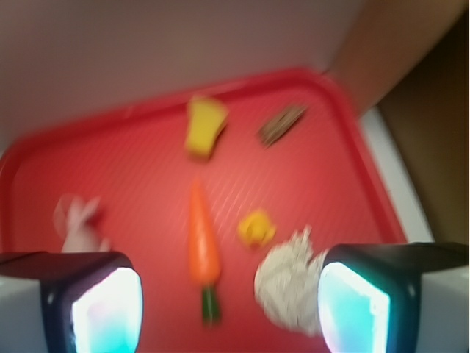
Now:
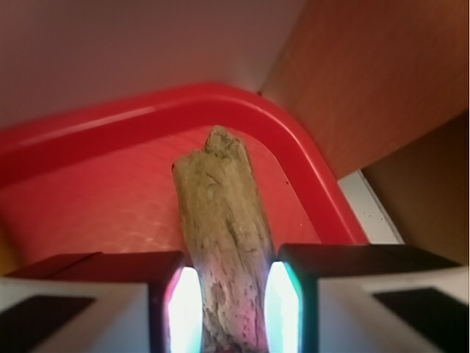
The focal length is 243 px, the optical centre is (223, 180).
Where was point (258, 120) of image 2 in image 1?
[316, 84]
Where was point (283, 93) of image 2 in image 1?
[331, 70]
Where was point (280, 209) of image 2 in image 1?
[322, 128]
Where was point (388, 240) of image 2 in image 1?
[388, 157]
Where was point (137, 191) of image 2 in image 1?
[255, 113]
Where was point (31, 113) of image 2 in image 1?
[217, 77]
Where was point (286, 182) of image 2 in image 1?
[328, 116]
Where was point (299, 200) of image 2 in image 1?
[334, 125]
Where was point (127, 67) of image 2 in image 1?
[258, 58]
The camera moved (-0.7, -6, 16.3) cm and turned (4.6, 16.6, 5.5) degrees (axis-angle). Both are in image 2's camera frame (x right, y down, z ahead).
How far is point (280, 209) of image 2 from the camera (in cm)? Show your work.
Same point in image 1: (322, 128)
Lens distortion: small
With the camera's turn undone = (322, 128) rotated by (-4.6, -16.6, -5.5) degrees = (242, 146)
Shift in y = 146 - 209 = -63 px
Pixels from centre = 146 - 180 = -34 px
Depth = (focal length · move down - pixels from centre · move ahead) / shift = (243 · (-6) - (-34) · 16.3) / (-63) = (-1458 - (-554.2)) / (-63) = -903.8 / (-63) = 14.3 cm
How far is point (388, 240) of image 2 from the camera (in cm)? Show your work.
Same point in image 1: (388, 157)
Lens distortion: too large to triangulate
Depth by eye ≈ 16.1 cm
